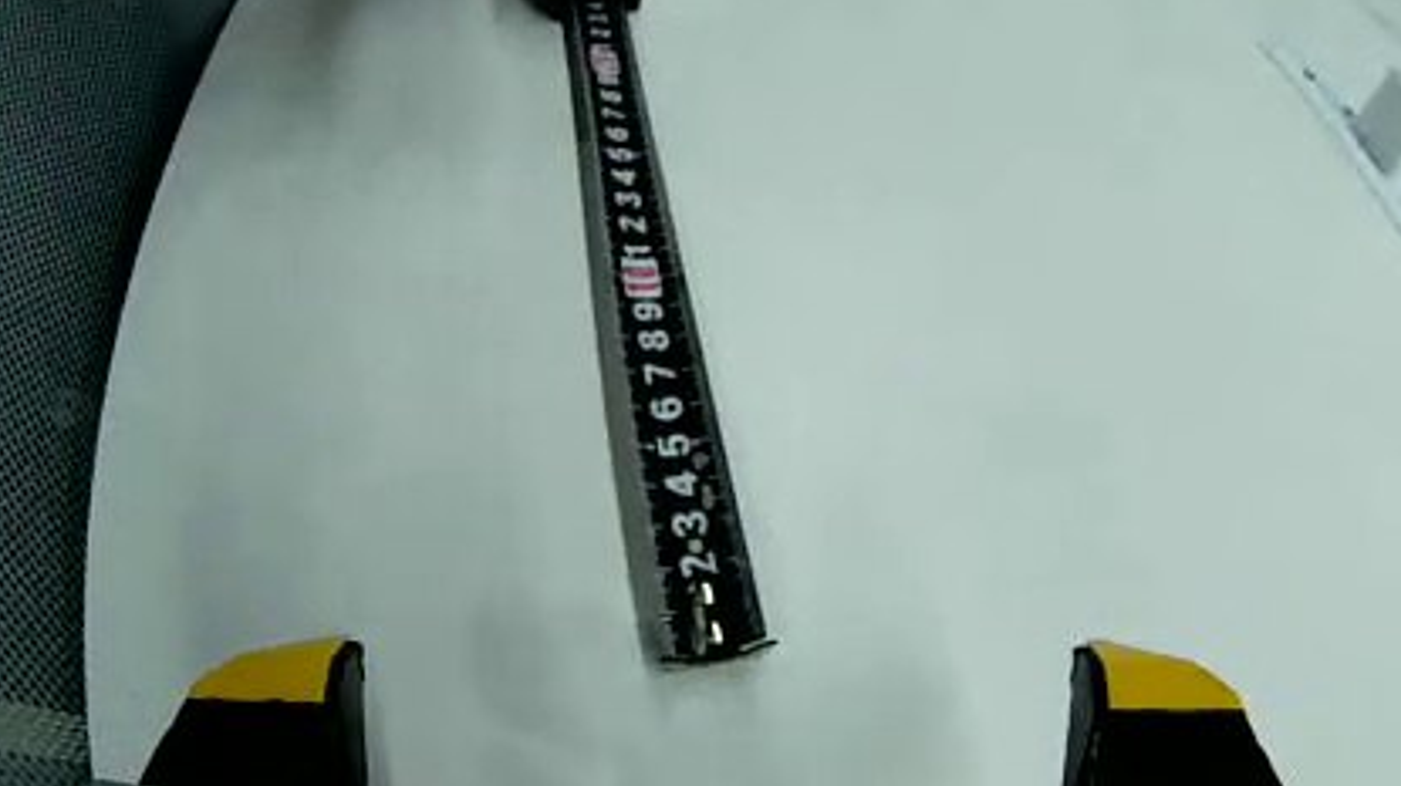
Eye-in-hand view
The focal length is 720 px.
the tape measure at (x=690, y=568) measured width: 1.0 in
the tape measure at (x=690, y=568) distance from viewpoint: 5.9 in
